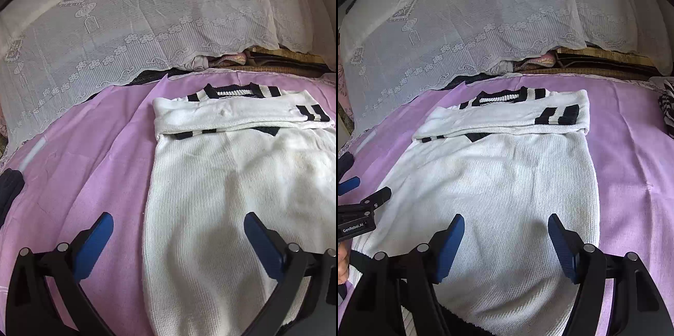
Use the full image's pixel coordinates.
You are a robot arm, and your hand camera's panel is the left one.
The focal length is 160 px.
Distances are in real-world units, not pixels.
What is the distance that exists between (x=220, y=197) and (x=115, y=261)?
0.118 meters

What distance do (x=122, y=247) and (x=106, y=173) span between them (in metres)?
0.113

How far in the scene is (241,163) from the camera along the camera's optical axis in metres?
0.165

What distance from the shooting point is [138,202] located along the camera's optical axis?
170 millimetres

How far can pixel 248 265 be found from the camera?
3.52 inches

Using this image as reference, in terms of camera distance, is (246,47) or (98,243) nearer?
(98,243)

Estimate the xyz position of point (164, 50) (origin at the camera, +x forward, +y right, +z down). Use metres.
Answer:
(0.491, -0.022, -0.455)

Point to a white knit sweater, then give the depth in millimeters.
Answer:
[244, 186], 139 millimeters

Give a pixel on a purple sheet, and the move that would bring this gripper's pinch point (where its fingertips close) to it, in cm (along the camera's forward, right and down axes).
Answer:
(81, 160), offset (12.2, -16.1, -4.9)

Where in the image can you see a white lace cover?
[127,38]

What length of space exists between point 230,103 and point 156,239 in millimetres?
271

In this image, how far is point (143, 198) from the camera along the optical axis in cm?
17.3

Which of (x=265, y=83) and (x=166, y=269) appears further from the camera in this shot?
(x=265, y=83)

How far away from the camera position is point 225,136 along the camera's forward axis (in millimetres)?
213

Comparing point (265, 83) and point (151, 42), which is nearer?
point (265, 83)

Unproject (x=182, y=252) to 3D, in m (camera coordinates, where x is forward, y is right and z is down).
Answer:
(0.114, 0.011, 0.067)

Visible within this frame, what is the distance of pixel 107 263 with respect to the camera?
12.5 cm

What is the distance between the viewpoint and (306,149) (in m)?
0.152

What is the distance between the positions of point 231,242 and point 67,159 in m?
0.291

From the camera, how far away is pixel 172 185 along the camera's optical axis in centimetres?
17.3
